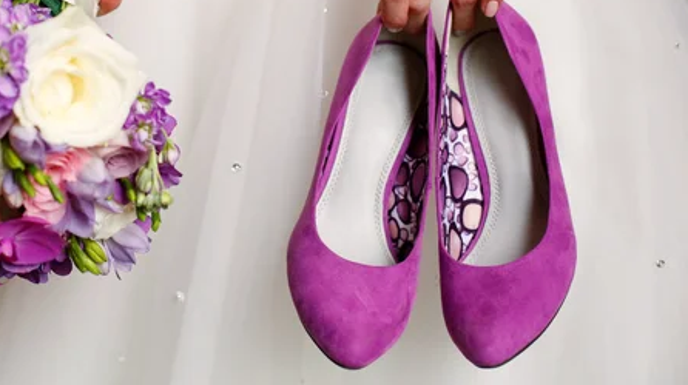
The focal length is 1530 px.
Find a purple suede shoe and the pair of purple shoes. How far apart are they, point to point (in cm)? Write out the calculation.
Purple suede shoe: at (499, 193), depth ≈ 110.6 cm
Pair of purple shoes: at (469, 174), depth ≈ 111.8 cm
Difference in the image plane ≈ 2.3 cm
Depth difference = 111.8 - 110.6 = 1.2 cm
Distance = √(difference in the image plane² + depth difference²) = √(2.3² + 1.2²) = 2.6 cm
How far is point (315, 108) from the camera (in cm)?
109.7
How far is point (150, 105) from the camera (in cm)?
94.0
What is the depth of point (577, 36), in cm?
112.7
